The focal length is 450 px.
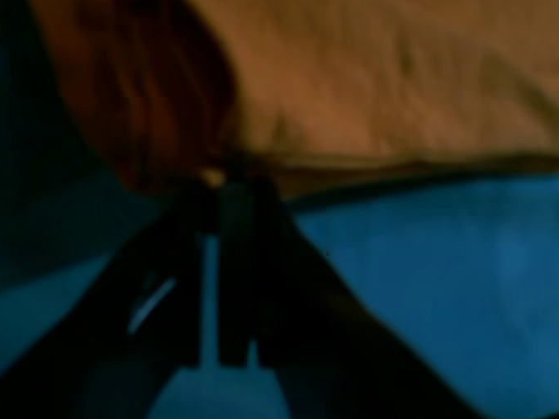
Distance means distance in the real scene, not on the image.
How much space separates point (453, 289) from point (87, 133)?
0.578 ft

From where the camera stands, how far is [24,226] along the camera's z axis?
0.414ft

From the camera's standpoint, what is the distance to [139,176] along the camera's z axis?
12.9 cm

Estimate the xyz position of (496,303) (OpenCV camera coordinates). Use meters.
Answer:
(0.108, 0.048, 0.236)

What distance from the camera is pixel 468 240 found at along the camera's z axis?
0.226 m

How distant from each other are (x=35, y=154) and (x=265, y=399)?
4.68 inches

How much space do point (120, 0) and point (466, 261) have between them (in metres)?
0.186

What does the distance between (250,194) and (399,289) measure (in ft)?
0.411

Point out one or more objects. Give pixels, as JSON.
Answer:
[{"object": "t-shirt", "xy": [436, 63]}]

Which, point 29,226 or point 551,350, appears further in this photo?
point 551,350

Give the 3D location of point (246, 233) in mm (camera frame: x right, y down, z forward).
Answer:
(-7, 5, 96)

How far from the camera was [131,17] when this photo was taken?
0.423ft

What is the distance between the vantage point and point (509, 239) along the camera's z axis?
0.793ft

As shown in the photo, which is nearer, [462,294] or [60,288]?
[60,288]

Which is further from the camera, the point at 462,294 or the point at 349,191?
the point at 462,294

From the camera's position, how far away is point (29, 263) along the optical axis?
12.7 centimetres

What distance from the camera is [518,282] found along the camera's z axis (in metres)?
0.245

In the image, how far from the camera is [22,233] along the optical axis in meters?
0.126
